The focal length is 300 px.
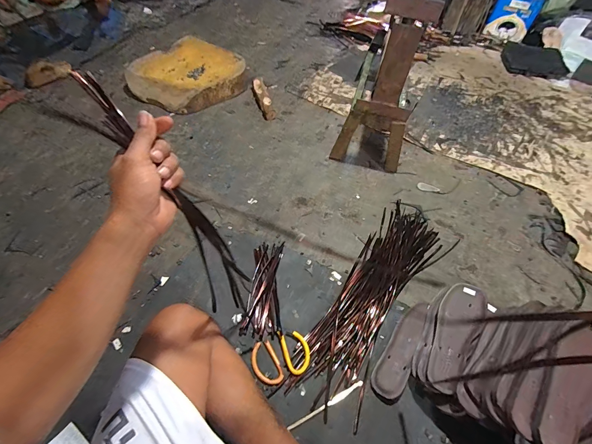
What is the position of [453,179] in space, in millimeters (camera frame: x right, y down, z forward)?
(562, -151, 1068)

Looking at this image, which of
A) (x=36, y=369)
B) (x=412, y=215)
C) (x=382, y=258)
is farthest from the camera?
(x=412, y=215)

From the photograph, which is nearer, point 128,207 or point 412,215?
point 128,207

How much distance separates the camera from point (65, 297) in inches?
11.77

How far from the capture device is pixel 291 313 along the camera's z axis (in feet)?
2.415

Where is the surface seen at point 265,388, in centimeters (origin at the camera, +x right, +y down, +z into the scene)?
(-6.4, 35.0, 62.7)

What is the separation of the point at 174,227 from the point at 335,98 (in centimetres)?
91.6

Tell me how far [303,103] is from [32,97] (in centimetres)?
113.0

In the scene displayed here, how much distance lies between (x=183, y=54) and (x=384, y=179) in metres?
1.130

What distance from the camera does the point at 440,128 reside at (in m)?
1.244

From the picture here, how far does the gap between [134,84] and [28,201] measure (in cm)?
65.3

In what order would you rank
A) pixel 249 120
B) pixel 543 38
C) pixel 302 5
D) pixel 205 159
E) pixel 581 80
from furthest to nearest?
pixel 302 5
pixel 543 38
pixel 581 80
pixel 249 120
pixel 205 159

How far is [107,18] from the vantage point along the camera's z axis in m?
1.662

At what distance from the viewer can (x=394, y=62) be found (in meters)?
0.817

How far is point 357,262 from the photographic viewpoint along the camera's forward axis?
83.6 centimetres

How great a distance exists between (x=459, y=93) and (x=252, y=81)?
0.981 metres

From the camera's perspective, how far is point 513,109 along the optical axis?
1341mm

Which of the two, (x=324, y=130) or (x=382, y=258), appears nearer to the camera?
(x=382, y=258)

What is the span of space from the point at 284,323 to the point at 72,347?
47.7 centimetres

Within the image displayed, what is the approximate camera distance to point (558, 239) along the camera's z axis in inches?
36.23

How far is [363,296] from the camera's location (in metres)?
0.747

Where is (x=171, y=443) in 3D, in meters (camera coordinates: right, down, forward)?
(-0.174, 0.311, 0.420)
